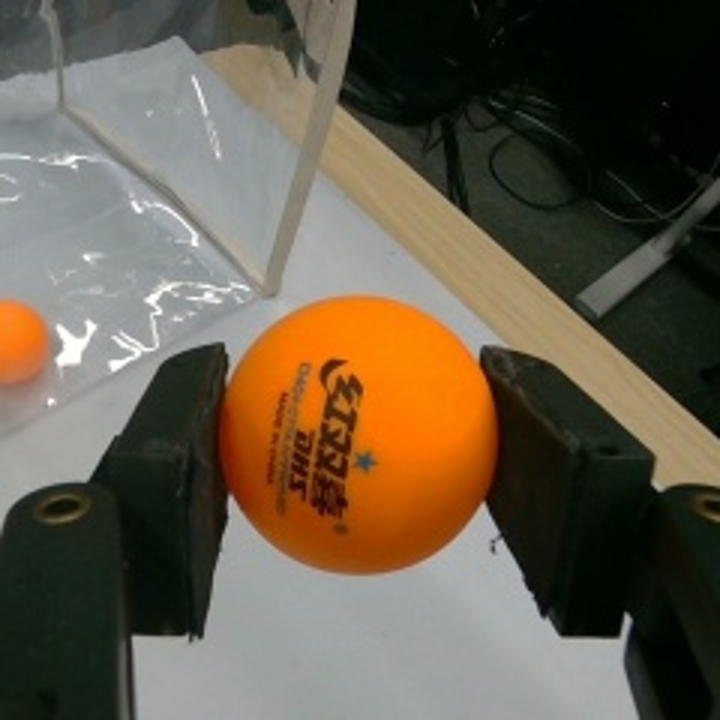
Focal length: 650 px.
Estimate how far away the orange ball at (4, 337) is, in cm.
30.5
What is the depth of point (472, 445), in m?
0.074
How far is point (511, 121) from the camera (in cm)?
178.2
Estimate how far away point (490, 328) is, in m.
0.460
